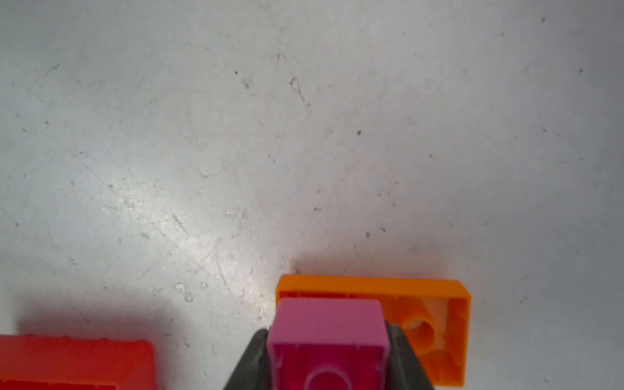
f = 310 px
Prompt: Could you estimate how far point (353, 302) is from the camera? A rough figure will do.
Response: Approximately 10 cm.

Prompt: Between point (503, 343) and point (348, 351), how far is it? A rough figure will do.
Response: Approximately 7 cm.

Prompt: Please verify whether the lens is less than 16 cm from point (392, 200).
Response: Yes.

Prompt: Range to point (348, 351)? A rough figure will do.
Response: Approximately 8 cm.

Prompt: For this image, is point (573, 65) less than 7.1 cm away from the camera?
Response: No.

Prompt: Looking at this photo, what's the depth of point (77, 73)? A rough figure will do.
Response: Approximately 11 cm.

